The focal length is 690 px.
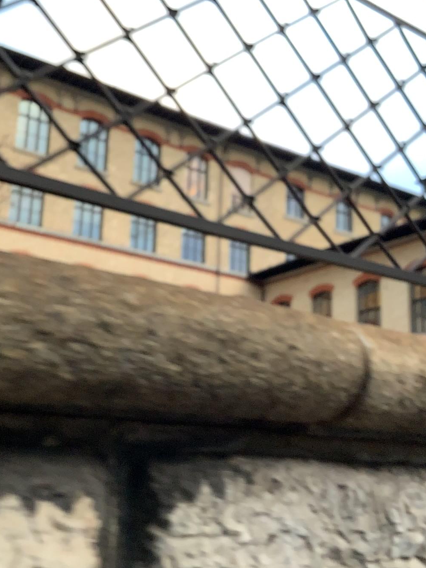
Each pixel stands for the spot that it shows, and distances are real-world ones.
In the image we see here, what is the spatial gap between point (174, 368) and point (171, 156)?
1.53 ft

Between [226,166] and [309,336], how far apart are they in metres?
0.40

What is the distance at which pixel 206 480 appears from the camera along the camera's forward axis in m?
1.09

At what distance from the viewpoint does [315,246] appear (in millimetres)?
1454

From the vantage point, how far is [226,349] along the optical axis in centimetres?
102

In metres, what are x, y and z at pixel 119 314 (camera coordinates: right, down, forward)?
(-0.13, 0.04, 0.93)

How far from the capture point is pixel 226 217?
1.33 meters

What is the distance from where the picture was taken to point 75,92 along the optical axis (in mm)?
1191

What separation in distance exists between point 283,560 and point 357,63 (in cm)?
113

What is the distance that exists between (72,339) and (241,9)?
35.5 inches

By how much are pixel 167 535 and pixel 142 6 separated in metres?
0.95

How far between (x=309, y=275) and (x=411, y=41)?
755 mm

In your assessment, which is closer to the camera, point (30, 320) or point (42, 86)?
point (30, 320)

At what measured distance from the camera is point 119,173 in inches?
47.9

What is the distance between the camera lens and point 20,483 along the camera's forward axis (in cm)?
92

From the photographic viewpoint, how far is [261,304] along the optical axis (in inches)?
44.1

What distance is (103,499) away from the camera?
1.04m

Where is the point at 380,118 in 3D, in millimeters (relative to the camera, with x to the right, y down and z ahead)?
(401, -399, 1685)

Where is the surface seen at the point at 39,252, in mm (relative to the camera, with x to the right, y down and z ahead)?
(-255, -46, 1015)
